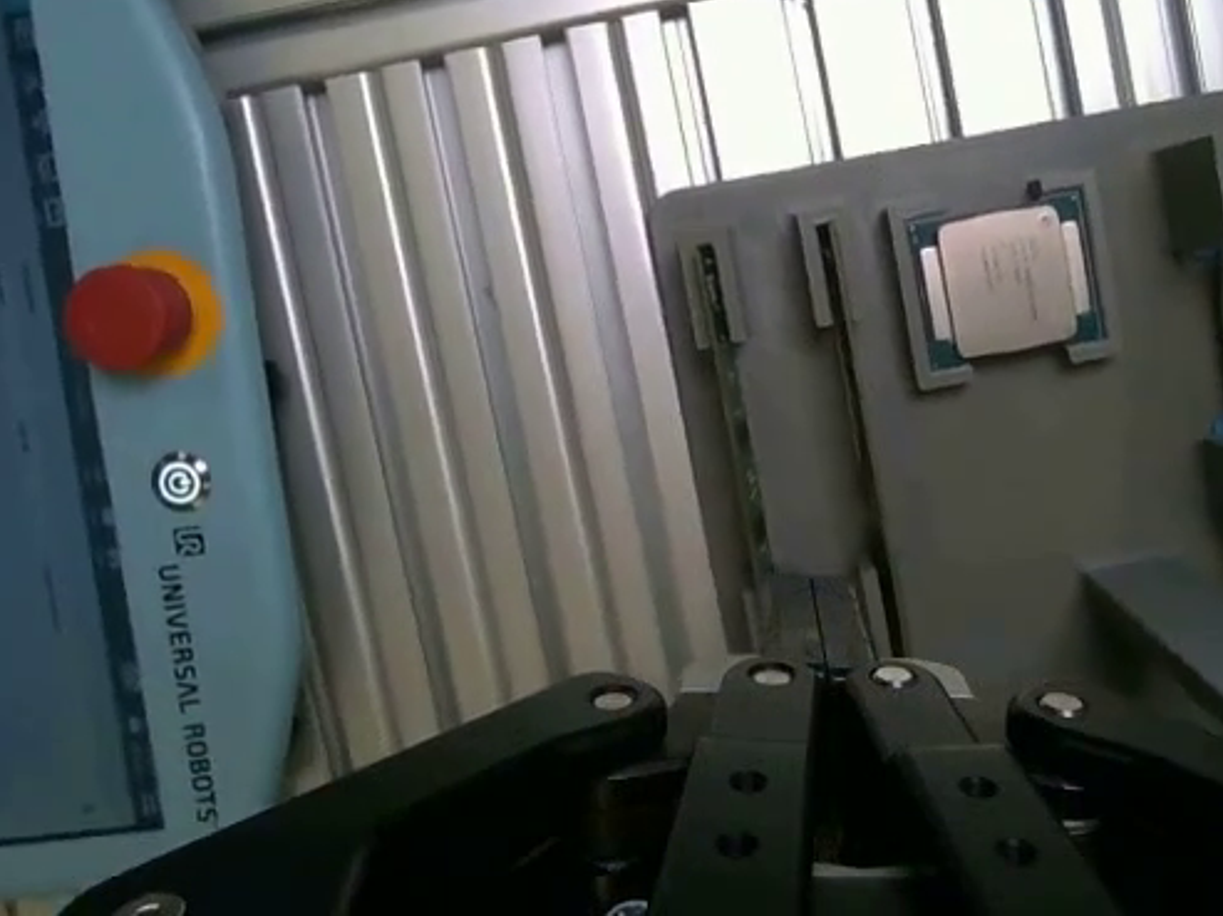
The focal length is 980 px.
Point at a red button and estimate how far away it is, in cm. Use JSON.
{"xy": [127, 314], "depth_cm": 26.0}
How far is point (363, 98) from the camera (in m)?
0.316
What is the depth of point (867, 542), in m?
0.315
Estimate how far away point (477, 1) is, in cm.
31.5
